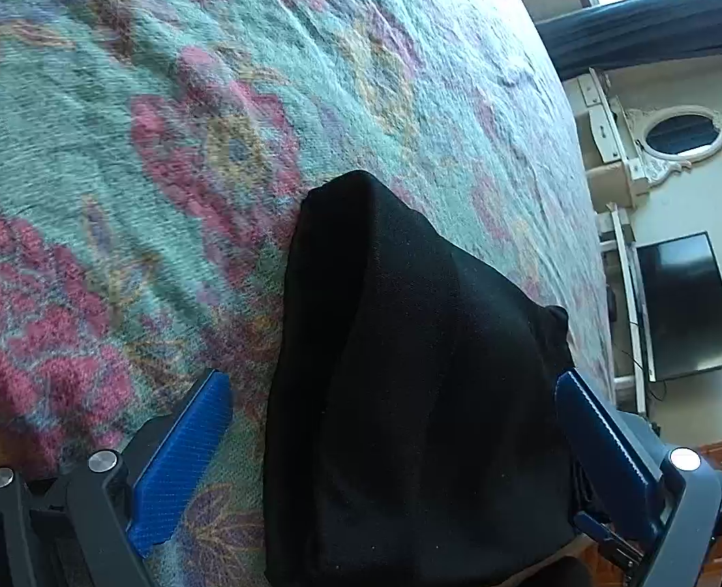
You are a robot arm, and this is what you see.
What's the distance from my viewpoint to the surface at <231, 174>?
12.0cm
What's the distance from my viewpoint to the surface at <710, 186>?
204.8cm
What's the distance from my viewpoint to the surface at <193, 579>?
9.1cm
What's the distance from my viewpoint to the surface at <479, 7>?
45.3cm
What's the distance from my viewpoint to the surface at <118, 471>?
6.6cm
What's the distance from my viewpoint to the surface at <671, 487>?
5.6cm
